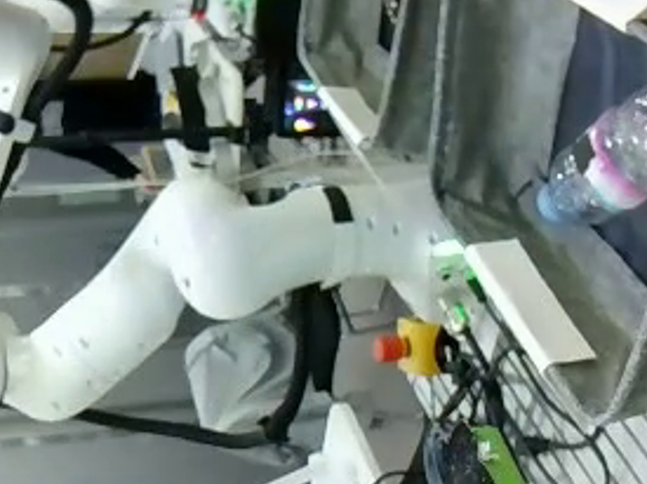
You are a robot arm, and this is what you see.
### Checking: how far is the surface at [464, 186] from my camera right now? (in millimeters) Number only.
679

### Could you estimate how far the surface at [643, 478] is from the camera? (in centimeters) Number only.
75.6

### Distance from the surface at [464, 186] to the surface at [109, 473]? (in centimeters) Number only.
334.7

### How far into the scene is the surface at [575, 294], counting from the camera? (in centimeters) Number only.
58.9

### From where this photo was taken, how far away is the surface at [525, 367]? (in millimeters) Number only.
959

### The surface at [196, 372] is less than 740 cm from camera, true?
Yes

